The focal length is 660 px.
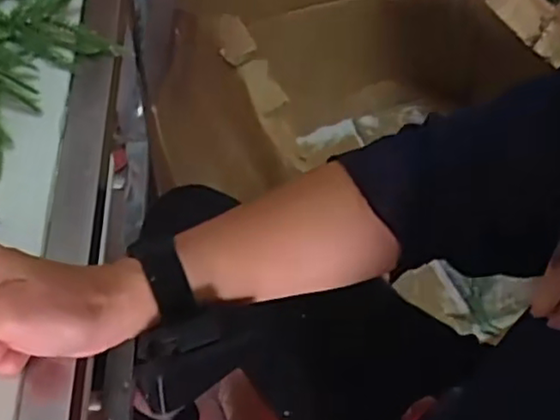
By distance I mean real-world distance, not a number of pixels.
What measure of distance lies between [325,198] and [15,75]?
24.4 cm

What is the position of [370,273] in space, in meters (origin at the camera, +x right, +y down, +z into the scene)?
(0.055, 0.039, 0.415)

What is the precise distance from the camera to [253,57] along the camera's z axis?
34.82 inches

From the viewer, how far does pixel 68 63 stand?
491 millimetres

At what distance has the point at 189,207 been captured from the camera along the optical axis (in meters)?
0.663

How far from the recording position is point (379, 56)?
1.426 metres

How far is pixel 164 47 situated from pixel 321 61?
0.342 metres

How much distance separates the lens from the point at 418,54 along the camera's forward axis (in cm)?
141.0

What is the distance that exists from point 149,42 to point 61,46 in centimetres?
89.8

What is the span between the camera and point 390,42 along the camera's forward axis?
1.389m

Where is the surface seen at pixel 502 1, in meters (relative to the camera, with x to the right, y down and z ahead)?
(0.341, -0.325, 1.063)

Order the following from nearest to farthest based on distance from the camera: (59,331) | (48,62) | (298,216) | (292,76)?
(59,331), (298,216), (48,62), (292,76)

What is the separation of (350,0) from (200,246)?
1.026 metres

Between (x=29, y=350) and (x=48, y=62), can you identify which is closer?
(x=29, y=350)

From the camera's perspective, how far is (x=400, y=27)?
133.7 cm

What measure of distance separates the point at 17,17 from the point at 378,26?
3.200 feet

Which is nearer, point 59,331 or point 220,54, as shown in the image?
point 59,331

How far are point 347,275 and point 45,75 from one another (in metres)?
0.265

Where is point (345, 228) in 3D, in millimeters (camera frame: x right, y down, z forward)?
(37, 11, 394)

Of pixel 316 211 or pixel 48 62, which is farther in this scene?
pixel 48 62

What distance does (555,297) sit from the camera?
0.947 ft

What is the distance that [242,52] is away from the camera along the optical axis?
90.9 centimetres

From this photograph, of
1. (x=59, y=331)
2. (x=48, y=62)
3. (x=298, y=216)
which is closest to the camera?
(x=59, y=331)
